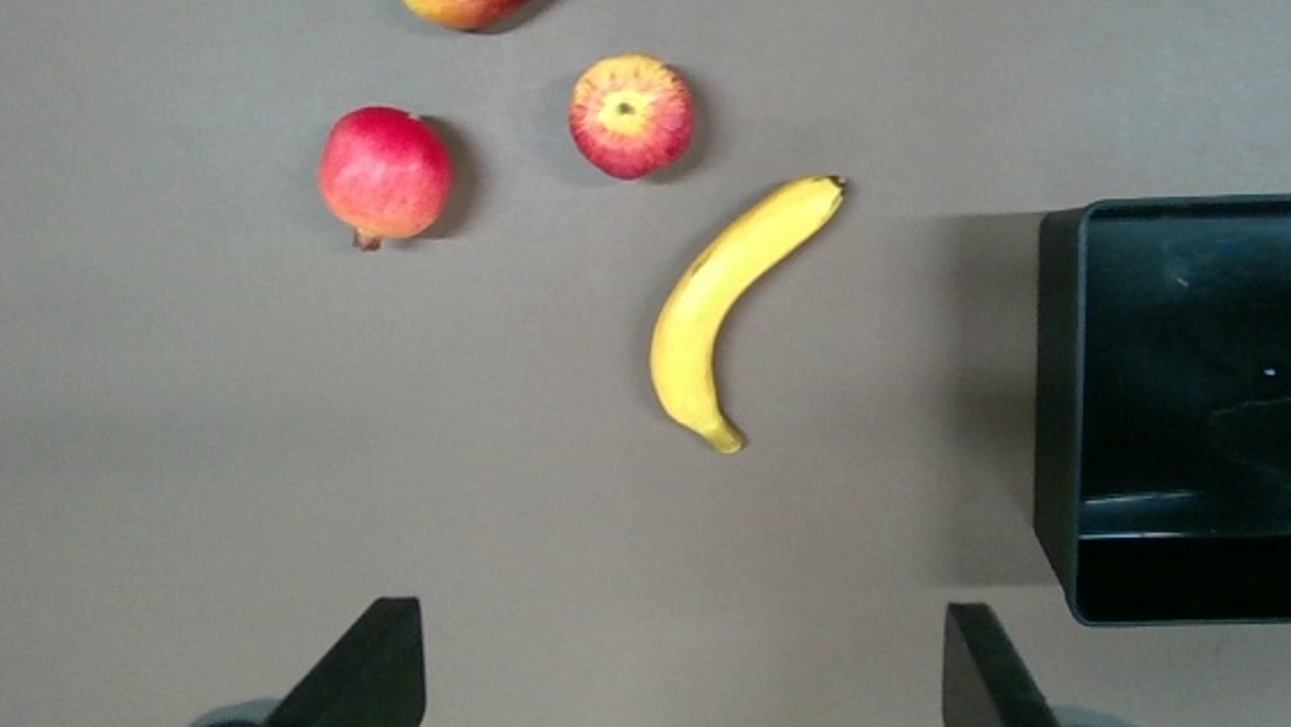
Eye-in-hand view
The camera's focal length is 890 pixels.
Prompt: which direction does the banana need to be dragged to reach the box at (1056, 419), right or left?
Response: right

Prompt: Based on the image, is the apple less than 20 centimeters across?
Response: yep

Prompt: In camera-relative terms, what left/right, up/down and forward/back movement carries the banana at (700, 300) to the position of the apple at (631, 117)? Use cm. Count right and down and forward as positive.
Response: [-3.8, -10.4, -4.0]

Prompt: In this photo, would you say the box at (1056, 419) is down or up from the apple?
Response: down

